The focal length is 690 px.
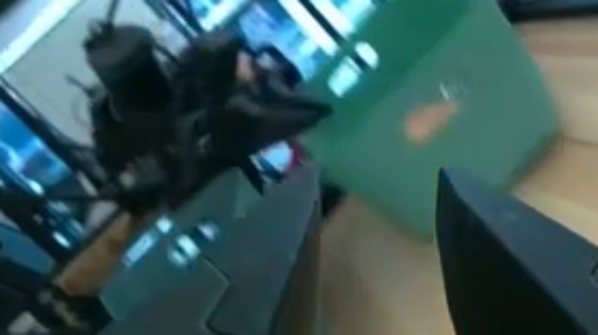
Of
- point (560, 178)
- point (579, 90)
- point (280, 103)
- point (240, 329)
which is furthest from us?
point (280, 103)

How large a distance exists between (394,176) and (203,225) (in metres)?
0.27

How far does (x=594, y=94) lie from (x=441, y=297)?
7.67 inches

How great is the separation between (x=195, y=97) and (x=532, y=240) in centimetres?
60.5

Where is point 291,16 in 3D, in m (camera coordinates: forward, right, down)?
(4.357, -0.044, -0.962)

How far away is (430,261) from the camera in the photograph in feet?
1.72

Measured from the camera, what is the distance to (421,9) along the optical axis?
703 mm

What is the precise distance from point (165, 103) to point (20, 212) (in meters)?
1.62

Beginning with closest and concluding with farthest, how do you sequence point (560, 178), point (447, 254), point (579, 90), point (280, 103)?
point (447, 254) → point (560, 178) → point (579, 90) → point (280, 103)

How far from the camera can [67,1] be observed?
431.8cm

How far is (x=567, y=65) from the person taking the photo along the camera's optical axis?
0.59 m

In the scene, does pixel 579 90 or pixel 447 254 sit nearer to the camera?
pixel 447 254

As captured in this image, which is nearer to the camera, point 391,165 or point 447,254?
point 447,254

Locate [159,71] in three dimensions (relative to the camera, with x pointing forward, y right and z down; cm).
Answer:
(67.0, -13.3, -9.3)

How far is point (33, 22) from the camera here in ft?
14.29

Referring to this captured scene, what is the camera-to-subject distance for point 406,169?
0.51 m

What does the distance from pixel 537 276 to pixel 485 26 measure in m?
0.45

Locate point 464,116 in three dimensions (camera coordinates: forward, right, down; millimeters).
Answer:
(502, 120, -38)

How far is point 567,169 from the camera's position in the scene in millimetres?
473

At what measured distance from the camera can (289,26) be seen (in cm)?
438.0

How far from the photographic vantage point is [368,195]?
55.1 cm

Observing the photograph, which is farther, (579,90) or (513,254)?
(579,90)

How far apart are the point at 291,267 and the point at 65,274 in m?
1.90
